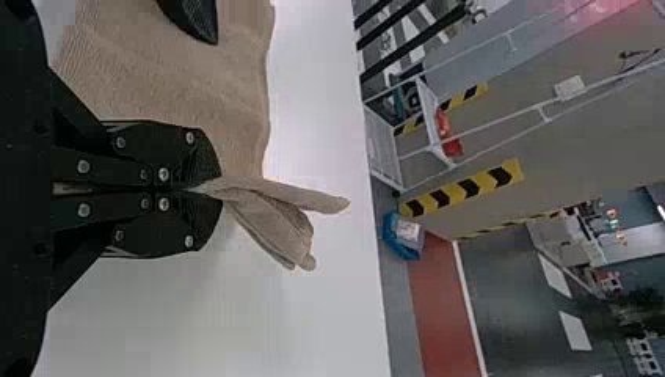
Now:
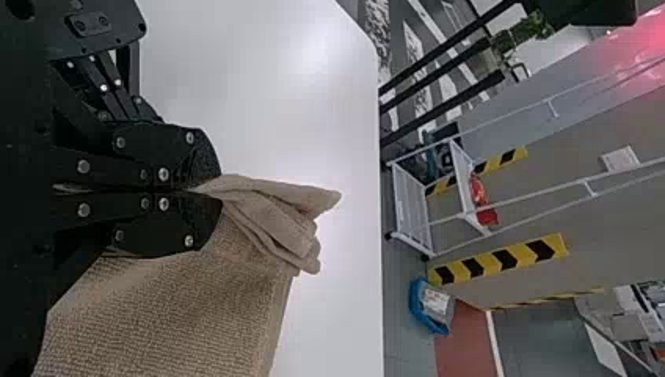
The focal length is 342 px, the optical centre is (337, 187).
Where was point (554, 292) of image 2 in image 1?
[511, 218]
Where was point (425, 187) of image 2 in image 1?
[394, 128]
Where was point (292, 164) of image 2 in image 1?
[283, 46]
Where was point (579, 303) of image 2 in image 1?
[533, 233]
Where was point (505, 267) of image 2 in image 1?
[469, 195]
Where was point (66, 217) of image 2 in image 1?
on the gripper
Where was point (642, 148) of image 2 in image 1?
[588, 75]
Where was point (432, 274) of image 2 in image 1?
[403, 207]
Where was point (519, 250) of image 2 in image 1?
[481, 178]
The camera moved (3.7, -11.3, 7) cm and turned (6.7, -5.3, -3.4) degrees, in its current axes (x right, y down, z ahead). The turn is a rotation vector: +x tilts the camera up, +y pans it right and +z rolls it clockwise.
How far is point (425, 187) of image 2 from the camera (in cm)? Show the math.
Same point in image 1: (394, 128)
Lens distortion: small
Corrected for the turn = (394, 128) rotated by (-6.7, 5.3, 3.4) degrees = (428, 172)
Disparity in y = 172 − 187 = -15 px
Pixels from centre = 172 − 187 = -15 px
Depth = (focal length × move down − pixels from centre × move ahead) ÷ disparity = (342 × (-11.3) − (-15) × 7) ÷ (-15) = (-3864.6 − (-105)) ÷ (-15) = -3759.6 ÷ (-15) = 250.6 cm
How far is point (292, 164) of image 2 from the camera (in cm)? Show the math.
Same point in image 1: (283, 46)
Lens distortion: small
Corrected for the turn = (283, 46) rotated by (-6.7, 5.3, 3.4) degrees = (323, 90)
Disparity in y = 90 − 164 = -74 px
Pixels from centre = 90 − 187 = -97 px
Depth = (focal length × move down − pixels from centre × move ahead) ÷ disparity = (342 × (-11.3) − (-97) × 7) ÷ (-74) = (-3864.6 − (-679)) ÷ (-74) = -3185.6 ÷ (-74) = 43.0 cm
